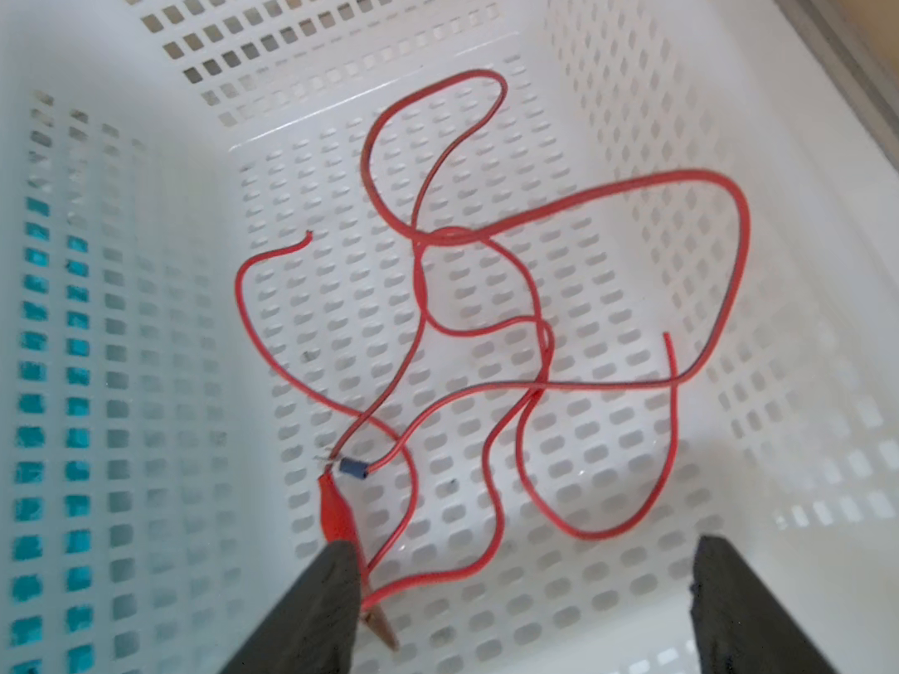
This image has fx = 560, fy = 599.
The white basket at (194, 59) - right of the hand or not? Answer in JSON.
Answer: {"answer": false}
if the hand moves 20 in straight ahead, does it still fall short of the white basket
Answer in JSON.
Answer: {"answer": false}
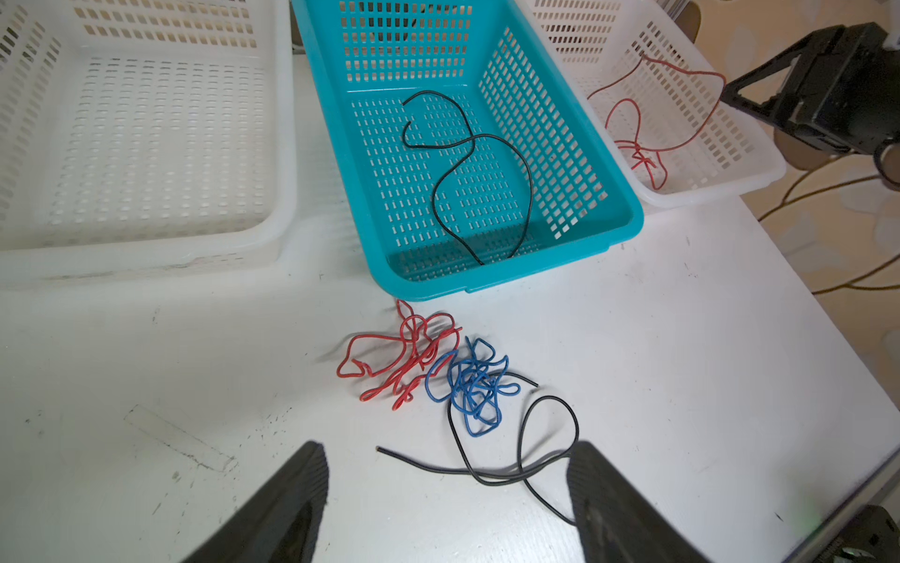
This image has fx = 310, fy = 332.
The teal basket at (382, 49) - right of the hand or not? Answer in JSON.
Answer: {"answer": false}
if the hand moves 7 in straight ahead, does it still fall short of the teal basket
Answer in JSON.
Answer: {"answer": true}
